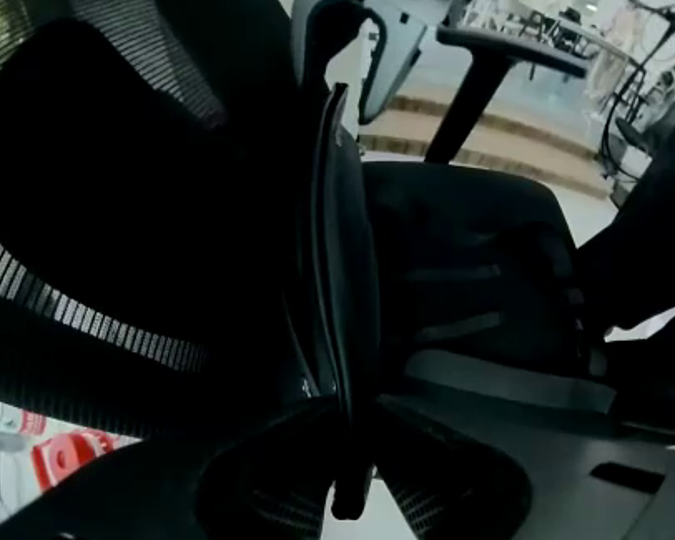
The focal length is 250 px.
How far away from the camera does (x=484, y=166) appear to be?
1.212 m

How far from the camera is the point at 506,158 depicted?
1163 millimetres

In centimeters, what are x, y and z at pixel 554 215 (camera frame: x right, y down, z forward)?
(38.3, -10.1, 35.4)

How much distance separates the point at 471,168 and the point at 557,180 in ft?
4.502

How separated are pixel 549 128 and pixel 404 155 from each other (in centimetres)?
117.0

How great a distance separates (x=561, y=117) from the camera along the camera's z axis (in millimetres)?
1376

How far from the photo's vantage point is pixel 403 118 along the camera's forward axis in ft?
4.090

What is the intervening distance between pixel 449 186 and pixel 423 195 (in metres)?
0.051

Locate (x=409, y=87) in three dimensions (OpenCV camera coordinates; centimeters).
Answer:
(42.8, -112.2, 130.5)

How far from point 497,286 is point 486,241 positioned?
0.075 meters

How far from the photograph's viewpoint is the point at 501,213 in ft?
1.182

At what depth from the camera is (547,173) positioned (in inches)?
45.01

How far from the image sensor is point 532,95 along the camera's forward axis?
4.825 feet

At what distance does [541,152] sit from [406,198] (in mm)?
1548

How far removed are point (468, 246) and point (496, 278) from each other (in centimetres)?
6.2

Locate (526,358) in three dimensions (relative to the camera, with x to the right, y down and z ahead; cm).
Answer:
(24.1, 11.2, 26.2)

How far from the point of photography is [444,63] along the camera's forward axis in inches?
58.46

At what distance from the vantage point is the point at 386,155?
4.154 ft
